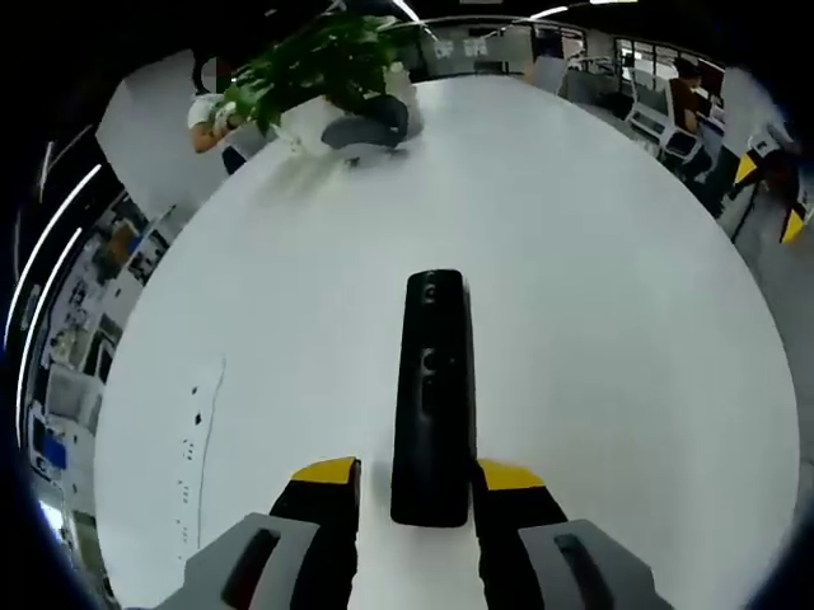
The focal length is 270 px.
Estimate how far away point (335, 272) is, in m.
0.219
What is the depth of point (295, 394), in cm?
16.6
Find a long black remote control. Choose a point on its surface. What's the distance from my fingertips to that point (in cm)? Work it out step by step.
Where the fingertips would meet: pixel (415, 430), depth ~ 12.4 cm
Long black remote control: pixel (434, 450), depth ~ 12.1 cm
Forward = object depth - fingertip depth = 12.1 - 12.4 = -0.3 cm
Right of the fingertips ~ 0.9 cm
Down from the fingertips ~ 1.0 cm
Straight-line distance = sqrt(forward**2 + right**2 + down**2) = sqrt((-0.3)**2 + 0.9**2 + 1.0**2) = 1.4 cm
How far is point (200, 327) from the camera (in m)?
0.238
